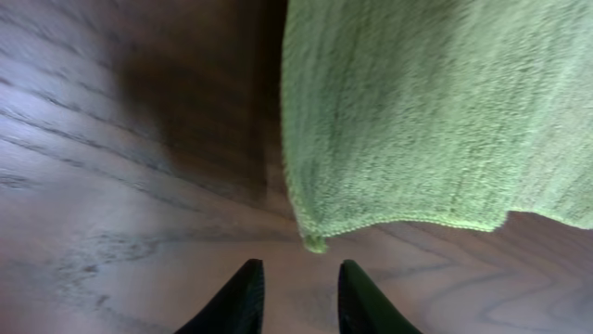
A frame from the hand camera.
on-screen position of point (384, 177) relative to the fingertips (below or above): above
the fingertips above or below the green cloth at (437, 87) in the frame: below
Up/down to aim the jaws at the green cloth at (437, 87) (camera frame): up
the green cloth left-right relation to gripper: right
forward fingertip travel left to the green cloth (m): 0.05
